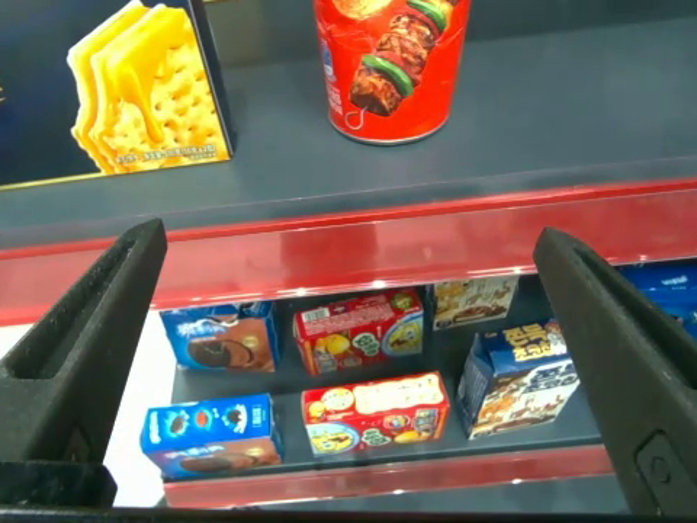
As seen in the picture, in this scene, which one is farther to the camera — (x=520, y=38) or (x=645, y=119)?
(x=520, y=38)

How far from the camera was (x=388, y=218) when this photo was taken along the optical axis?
225mm

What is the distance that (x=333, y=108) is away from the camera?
25.0cm

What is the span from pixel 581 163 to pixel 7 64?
10.61 inches

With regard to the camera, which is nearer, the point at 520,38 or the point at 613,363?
the point at 613,363

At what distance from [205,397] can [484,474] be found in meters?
0.329

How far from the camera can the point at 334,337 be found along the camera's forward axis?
53.3 cm

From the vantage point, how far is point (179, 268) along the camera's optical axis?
0.228m

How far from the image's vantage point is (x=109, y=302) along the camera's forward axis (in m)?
0.090

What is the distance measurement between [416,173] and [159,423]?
386mm

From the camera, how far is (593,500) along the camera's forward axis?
1.755 feet

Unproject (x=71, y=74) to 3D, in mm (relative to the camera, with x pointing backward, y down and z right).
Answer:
(-207, -85, -126)

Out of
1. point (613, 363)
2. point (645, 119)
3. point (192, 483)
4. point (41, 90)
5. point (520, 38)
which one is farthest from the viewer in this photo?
point (192, 483)

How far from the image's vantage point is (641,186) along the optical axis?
0.230 metres

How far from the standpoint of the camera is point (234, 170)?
24.4cm

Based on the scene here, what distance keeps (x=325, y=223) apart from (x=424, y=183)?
0.168 ft

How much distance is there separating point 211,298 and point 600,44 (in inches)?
11.17

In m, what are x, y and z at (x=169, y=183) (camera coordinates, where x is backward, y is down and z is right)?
(-0.239, -0.040, -0.093)

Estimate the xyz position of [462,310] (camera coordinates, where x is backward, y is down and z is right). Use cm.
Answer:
(-58.2, 5.9, 13.6)

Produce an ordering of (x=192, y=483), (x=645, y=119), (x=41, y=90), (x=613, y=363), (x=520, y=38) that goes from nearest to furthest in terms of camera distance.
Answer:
(x=613, y=363) → (x=41, y=90) → (x=645, y=119) → (x=520, y=38) → (x=192, y=483)

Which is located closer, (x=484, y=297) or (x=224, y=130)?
(x=224, y=130)

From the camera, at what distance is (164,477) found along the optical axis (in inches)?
19.55

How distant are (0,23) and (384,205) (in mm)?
185
